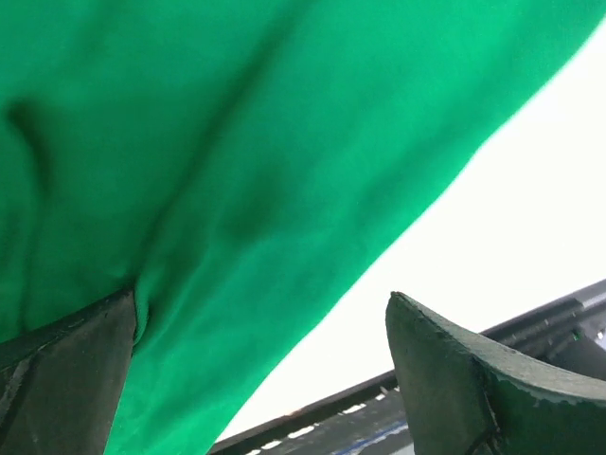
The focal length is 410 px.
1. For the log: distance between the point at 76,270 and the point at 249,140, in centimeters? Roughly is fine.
As the crow flies, the point at 76,270 to the point at 249,140 is 7 cm.
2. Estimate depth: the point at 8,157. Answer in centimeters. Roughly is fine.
The point at 8,157 appears at a camera distance of 10 cm.
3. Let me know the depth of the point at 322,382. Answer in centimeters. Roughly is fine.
The camera is separated from the point at 322,382 by 25 cm.
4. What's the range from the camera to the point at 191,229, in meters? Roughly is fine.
Seen from the camera, the point at 191,229 lies at a depth of 0.14 m.
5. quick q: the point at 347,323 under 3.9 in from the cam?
No
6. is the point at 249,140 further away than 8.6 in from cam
No
